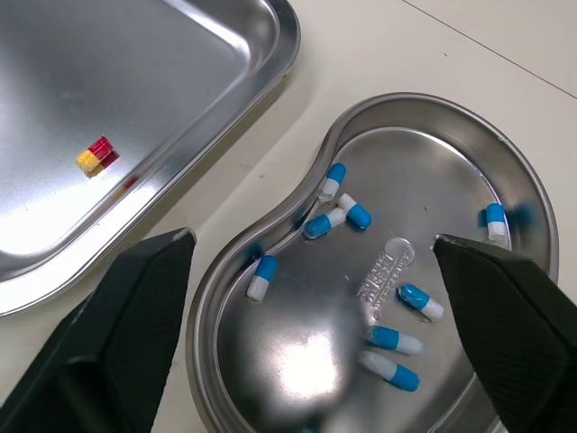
Which one is more distant from the lens: pixel (30, 161) or pixel (107, 302)? Pixel (30, 161).
Give an estimate of the distance between pixel (246, 194) and pixel (30, 161). Round it. 10 centimetres.
What is the depth value of pixel (246, 194)? Round it. 17 centimetres.
Work out how far pixel (125, 31) is from the camera's viewpoint. Round it. 20 centimetres.
Farther one, pixel (440, 101) or pixel (169, 283)? Pixel (440, 101).
